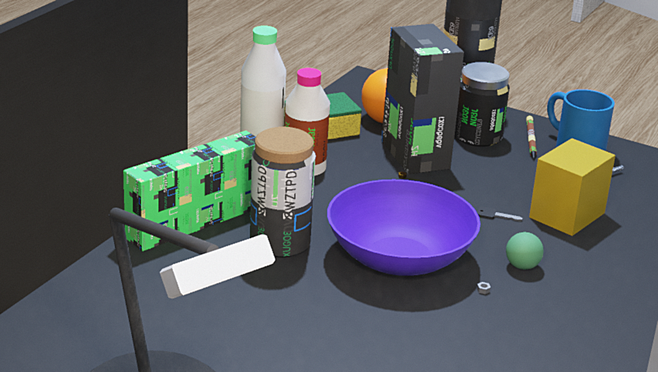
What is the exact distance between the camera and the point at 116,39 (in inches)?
76.83

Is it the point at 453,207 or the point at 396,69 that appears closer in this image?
the point at 453,207

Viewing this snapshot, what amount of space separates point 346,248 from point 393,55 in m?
0.342

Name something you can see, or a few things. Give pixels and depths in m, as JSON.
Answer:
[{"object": "ball", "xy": [524, 250], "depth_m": 1.461}, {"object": "block", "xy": [571, 186], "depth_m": 1.534}]

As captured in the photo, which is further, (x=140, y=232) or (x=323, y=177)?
(x=323, y=177)

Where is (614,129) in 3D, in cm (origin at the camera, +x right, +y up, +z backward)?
(77.8, 15.5, -350.6)

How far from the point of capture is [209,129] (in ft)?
11.057

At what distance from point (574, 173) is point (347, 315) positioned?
1.118ft

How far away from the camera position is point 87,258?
1.457 m

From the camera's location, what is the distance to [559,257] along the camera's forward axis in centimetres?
151.4

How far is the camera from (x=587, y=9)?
4201 mm

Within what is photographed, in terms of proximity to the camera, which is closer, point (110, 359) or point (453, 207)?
point (110, 359)

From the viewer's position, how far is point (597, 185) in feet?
5.130

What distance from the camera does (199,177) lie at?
1489 mm

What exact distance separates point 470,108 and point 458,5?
0.478 ft

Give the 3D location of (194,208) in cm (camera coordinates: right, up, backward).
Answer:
(-15.7, -2.7, -150.3)

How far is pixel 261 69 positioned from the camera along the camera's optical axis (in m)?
1.611

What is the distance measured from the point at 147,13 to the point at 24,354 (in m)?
0.833
